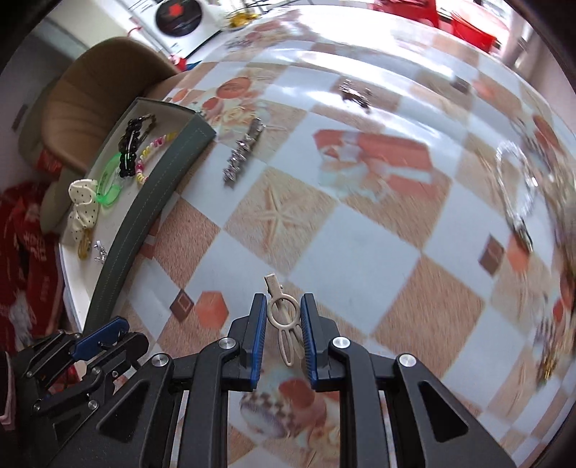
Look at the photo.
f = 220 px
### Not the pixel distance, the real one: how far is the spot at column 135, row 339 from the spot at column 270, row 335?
9.8 cm

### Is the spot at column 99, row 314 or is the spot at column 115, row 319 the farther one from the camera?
The spot at column 99, row 314

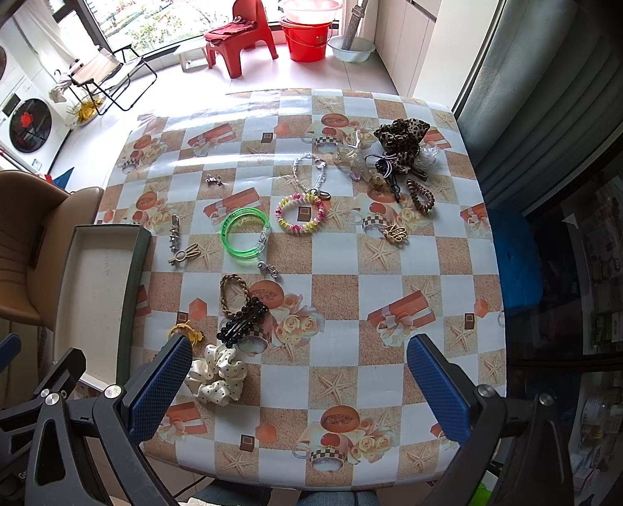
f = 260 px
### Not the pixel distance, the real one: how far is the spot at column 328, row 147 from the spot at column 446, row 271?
29.1 cm

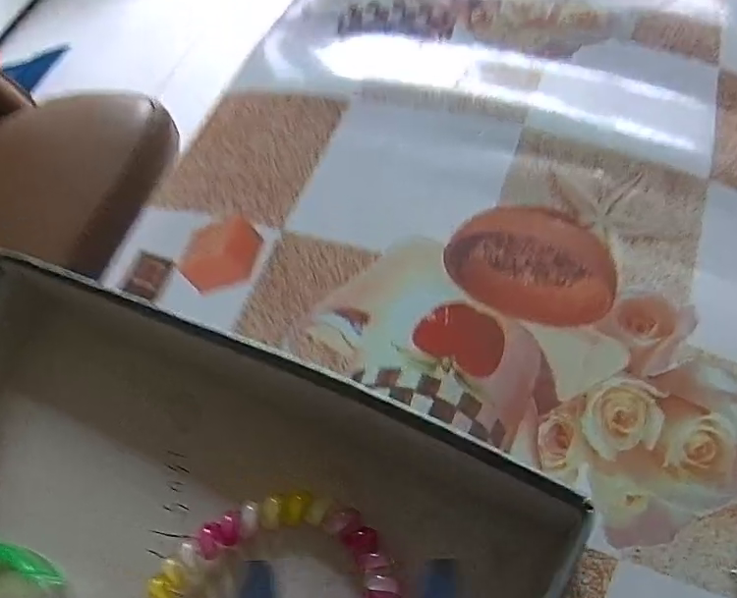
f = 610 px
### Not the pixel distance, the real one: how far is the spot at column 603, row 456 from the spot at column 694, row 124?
12.8 cm

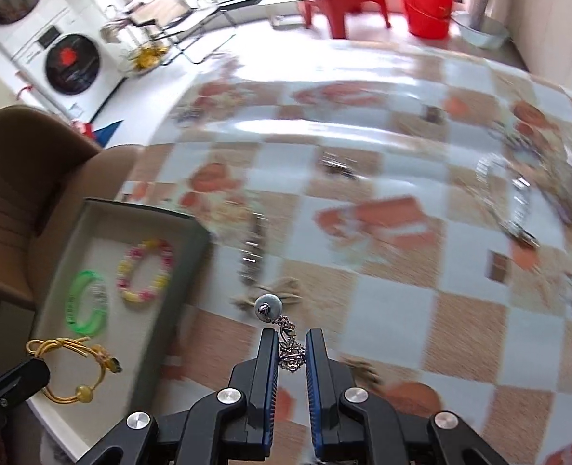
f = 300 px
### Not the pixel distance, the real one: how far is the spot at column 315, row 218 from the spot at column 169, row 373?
19.6 cm

